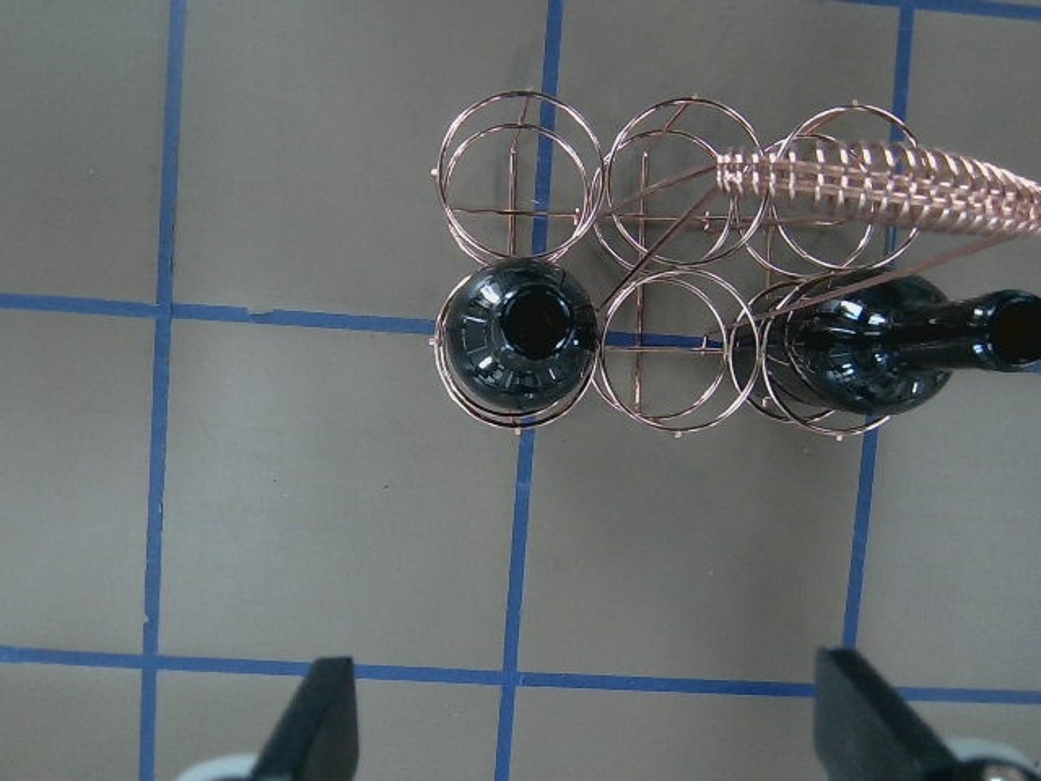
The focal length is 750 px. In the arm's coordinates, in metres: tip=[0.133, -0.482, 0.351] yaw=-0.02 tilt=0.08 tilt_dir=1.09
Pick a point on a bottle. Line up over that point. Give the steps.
Bottle: at (522, 334)
Going straight down, the gripper lands at: (524, 467)
Gap right in the picture ≈ -0.009 m
Gap up in the picture ≈ 0.076 m
Picture right, in the arm's axes = (cos(yaw), sin(yaw)) = (cos(-0.02), sin(-0.02)) = (1.000, -0.020)
Picture up, in the arm's axes = (-sin(yaw), cos(yaw)) = (0.020, 1.000)
Move = gap right × picture right + gap up × picture up = -0.009 × (1.000, -0.020) + 0.076 × (0.020, 1.000) = (-0.007, 0.076) m
New position = tip + move = (0.133, -0.482) + (-0.007, 0.076) = (0.126, -0.406) m
Distance to move = √((-0.007)² + 0.076²) = 0.076 m
Lined up already (within 0.02 m)? 0.076 ≥ 0.02, so no
